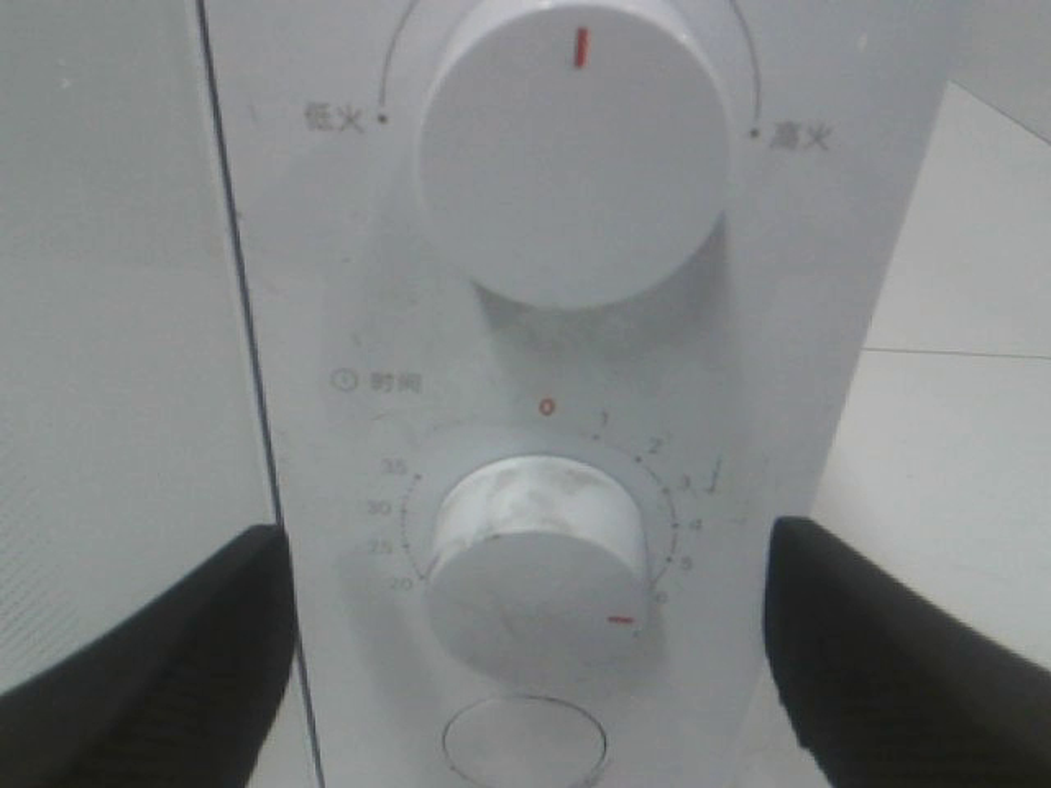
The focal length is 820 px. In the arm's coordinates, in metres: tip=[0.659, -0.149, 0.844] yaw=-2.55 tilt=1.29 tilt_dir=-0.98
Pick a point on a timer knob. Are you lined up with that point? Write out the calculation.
Timer knob: at (537, 578)
Spot straight below the gripper: (526, 602)
Gap right in the image ~ 0.002 m
Gap up in the image ~ 0.003 m
Image right, in the arm's axes = (cos(yaw), sin(yaw)) = (cos(-2.55), sin(-2.55)) = (-0.830, -0.558)
Image up, in the arm's axes = (-sin(yaw), cos(yaw)) = (0.558, -0.830)
Move = gap right * image right + gap up * image up = 0.002 * (-0.830, -0.558) + 0.003 * (0.558, -0.830) = (0.000, -0.004) m
New position = tip + move = (0.659, -0.149) + (0.000, -0.004) = (0.659, -0.153) m
Length of the move = sqrt(0.000**2 + (-0.004)**2) = 0.004 m
Lined up (within 0.02 m)? 0.004 < 0.02, so yes
